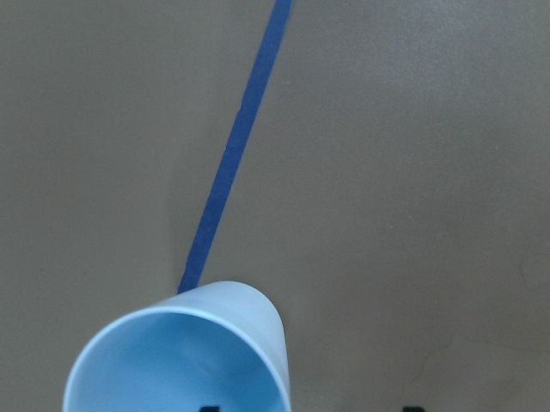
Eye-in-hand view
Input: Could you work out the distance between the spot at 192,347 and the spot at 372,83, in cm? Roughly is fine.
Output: 16cm
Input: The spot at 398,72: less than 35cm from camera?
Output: yep
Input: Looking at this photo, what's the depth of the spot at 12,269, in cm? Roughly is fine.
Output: 22cm
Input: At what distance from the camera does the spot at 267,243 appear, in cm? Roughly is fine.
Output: 21cm
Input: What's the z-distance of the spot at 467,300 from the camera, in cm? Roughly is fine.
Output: 20cm
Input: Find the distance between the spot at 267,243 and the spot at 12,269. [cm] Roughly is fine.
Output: 15cm
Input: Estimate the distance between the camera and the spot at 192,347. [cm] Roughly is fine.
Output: 20cm
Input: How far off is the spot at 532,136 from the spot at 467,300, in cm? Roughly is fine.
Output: 9cm
